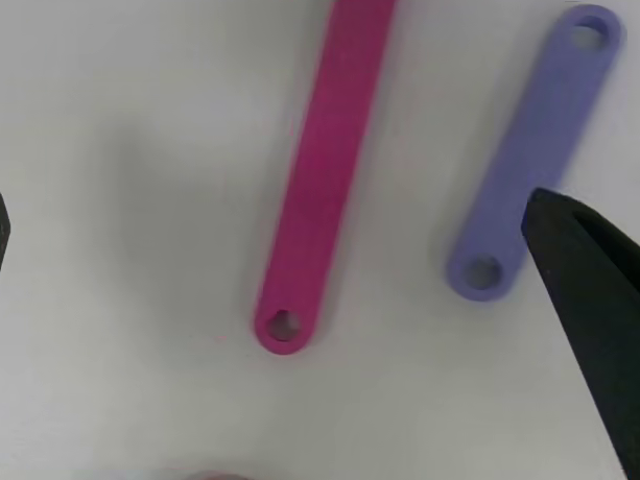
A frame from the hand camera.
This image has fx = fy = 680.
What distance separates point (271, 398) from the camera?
approximately 0.197 metres
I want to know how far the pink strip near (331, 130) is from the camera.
approximately 0.196 metres
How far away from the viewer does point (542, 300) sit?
approximately 0.199 metres
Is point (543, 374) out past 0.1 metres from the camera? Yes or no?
yes
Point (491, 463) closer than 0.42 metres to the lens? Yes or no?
yes
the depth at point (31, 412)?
approximately 0.196 metres
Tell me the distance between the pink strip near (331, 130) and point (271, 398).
approximately 0.079 metres
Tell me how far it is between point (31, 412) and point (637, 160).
approximately 0.191 metres
